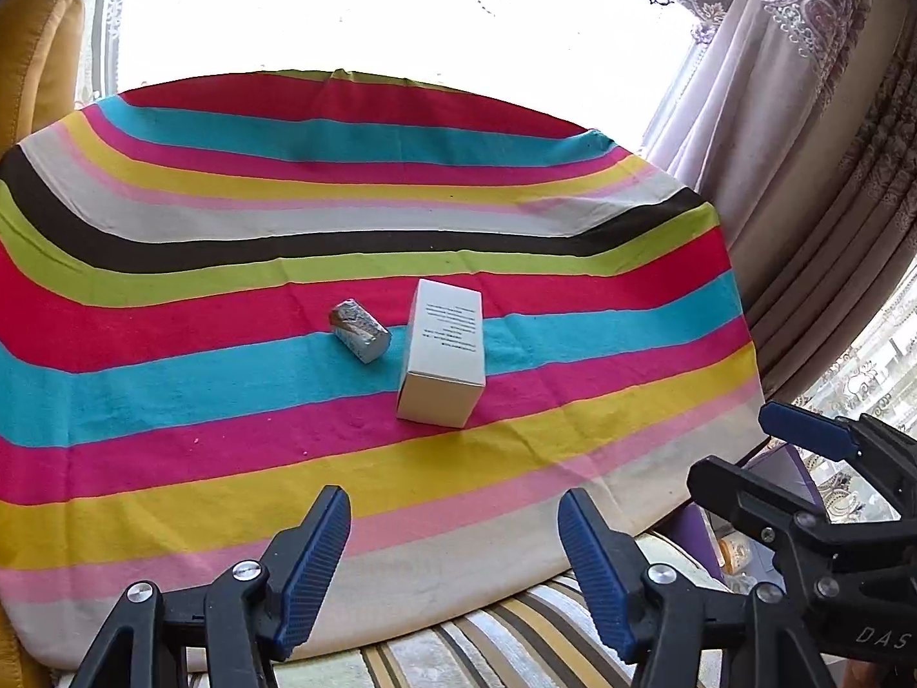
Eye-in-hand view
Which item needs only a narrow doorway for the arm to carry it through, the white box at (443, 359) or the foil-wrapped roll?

the foil-wrapped roll

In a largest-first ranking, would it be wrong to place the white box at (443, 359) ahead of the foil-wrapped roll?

no

